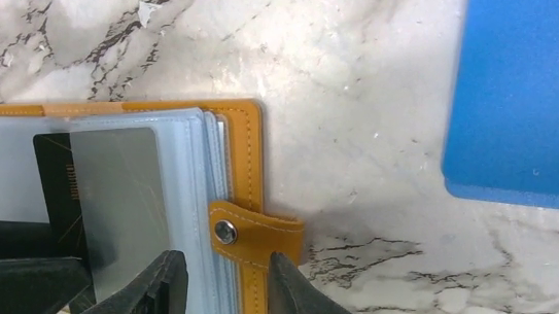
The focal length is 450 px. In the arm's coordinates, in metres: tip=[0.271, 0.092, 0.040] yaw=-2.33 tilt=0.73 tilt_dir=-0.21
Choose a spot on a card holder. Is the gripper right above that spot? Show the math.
Card holder: at (267, 234)
Going straight down, the gripper lands at: (250, 242)
Gap right in the image ≈ 0.006 m
Gap up in the image ≈ 0.004 m
Image right, in the arm's axes = (cos(yaw), sin(yaw)) = (cos(-2.33), sin(-2.33)) = (-0.688, -0.725)
Image up, in the arm's axes = (-sin(yaw), cos(yaw)) = (0.725, -0.688)
Move = gap right × image right + gap up × image up = 0.006 × (-0.688, -0.725) + 0.004 × (0.725, -0.688) = (-0.001, -0.007) m
Target = tip + move = (0.271, 0.092) + (-0.001, -0.007) = (0.270, 0.085) m
Length of the move = √((-0.001)² + (-0.007)²) = 0.007 m
Lined up (within 0.02 m)? 0.007 < 0.02, so yes
